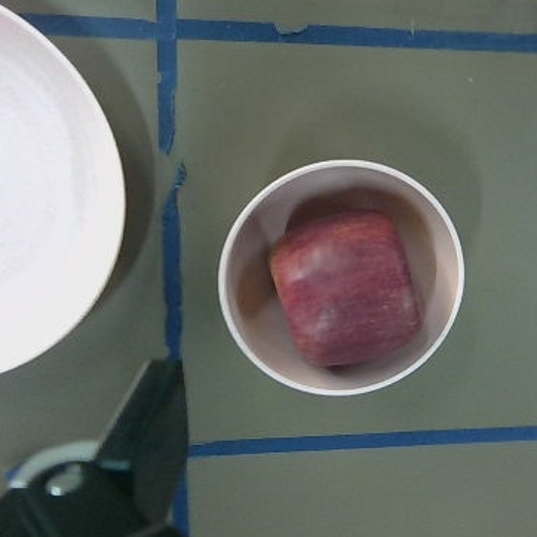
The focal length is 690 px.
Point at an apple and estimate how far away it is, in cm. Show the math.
Location: (340, 273)
Opposite edges: (324, 217), (368, 359)
Size in pixels = sqrt((368 - 324)^2 + (359 - 217)^2) = 149 px
True size ≈ 7.1 cm
Distance = focal length * true size / size in pixels = 690 * 7.1 / 149 = 32.9 cm
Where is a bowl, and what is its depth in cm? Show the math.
Location: (340, 184)
Opposite edges: (218, 278), (463, 278)
Size in pixels = 463 - 218 = 245 px
True size ≈ 11.8 cm
Distance = focal length * true size / size in pixels = 690 * 11.8 / 245 = 33.2 cm
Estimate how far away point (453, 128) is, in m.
0.377
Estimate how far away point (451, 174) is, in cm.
38.4
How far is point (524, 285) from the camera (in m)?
0.406
